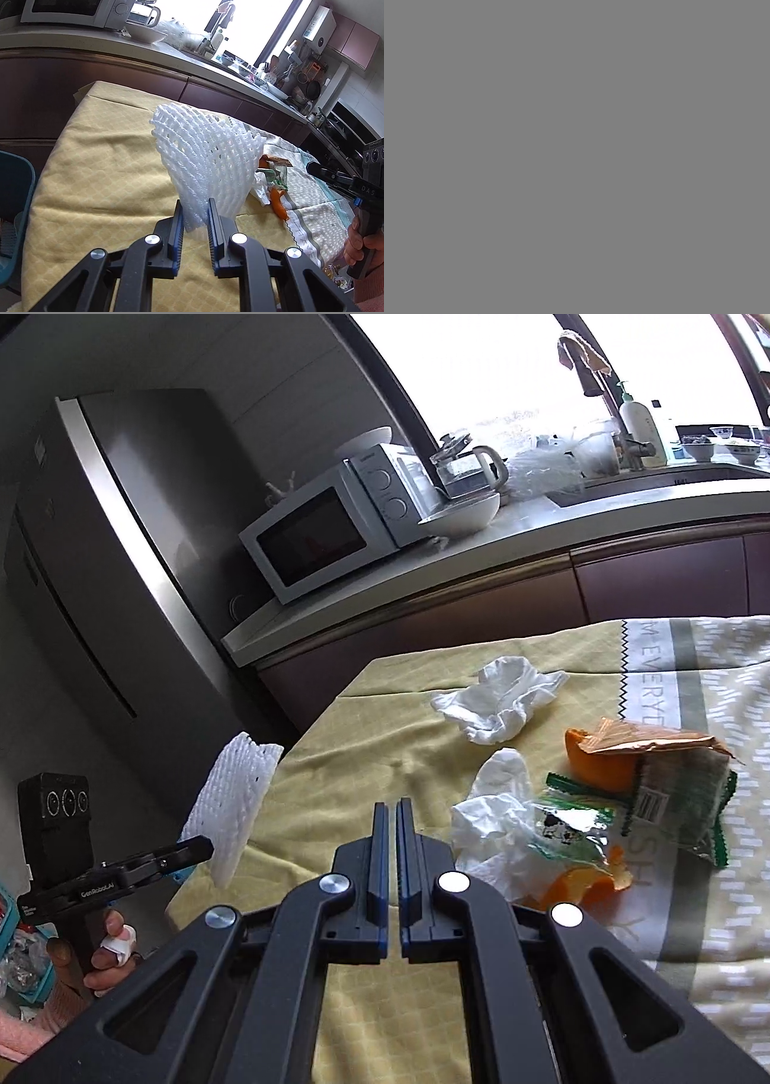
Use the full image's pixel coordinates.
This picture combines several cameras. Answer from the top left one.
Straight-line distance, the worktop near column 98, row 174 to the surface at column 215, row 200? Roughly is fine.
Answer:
~0.14 m
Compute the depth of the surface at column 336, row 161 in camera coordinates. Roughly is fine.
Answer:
~1.22 m
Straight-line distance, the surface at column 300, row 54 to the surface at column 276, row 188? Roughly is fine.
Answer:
~1.88 m
